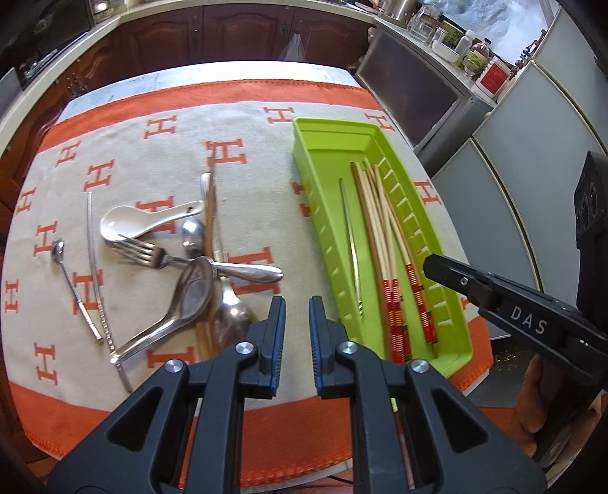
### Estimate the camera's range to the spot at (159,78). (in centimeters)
31.1

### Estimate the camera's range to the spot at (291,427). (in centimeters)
15.0

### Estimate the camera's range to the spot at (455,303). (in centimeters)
18.5

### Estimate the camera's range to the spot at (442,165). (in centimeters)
68.4

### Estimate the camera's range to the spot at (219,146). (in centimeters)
25.6

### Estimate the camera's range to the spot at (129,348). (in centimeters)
14.8

